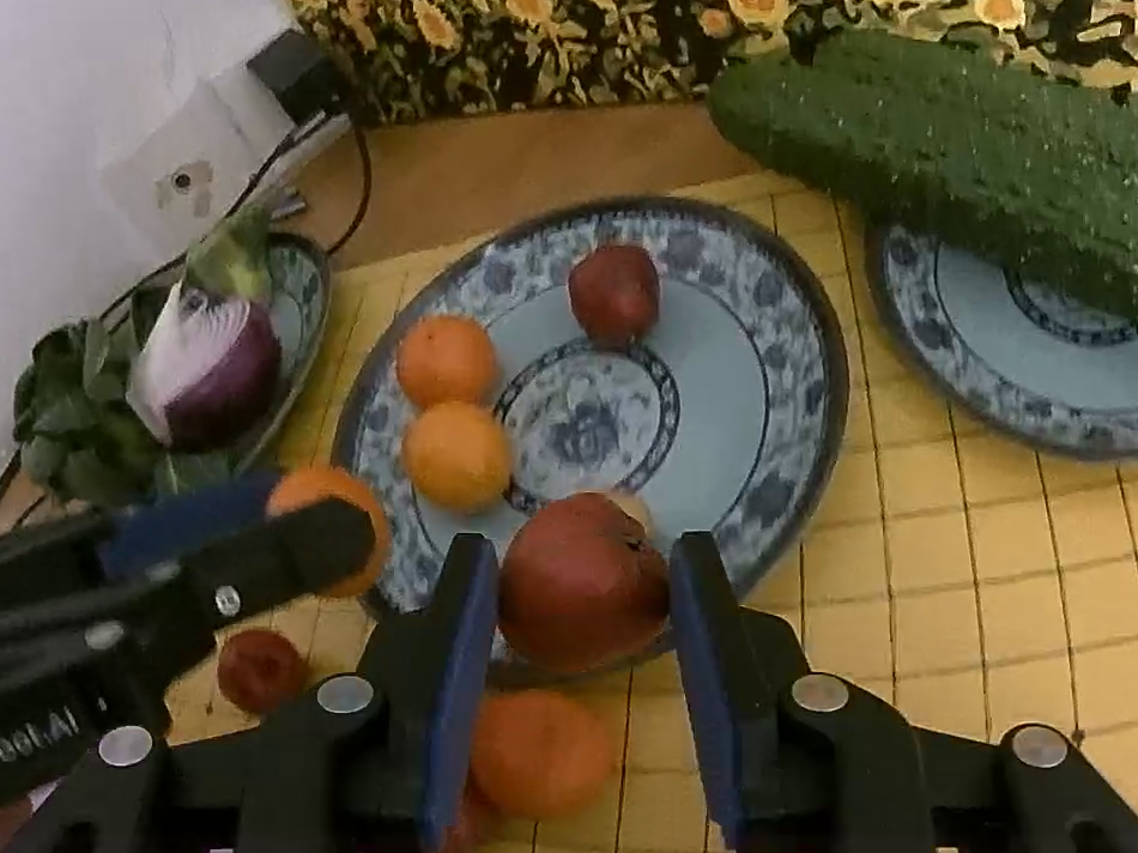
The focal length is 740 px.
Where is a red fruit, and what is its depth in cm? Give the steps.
Pixel: (616, 282)
Edges: (613, 243), (613, 348)
Size in the image = 348 - 243 = 105 px
True size ≈ 3.3 cm
Distance from the camera = focal length · true size / size in the image = 740 · 3.3 / 105 = 23.3 cm
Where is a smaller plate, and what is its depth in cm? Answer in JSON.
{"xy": [1067, 379], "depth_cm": 18.0}
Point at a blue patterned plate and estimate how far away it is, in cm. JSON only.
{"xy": [721, 417], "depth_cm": 21.8}
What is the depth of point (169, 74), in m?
0.37
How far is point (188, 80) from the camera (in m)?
0.38
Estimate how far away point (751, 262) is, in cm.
23.8
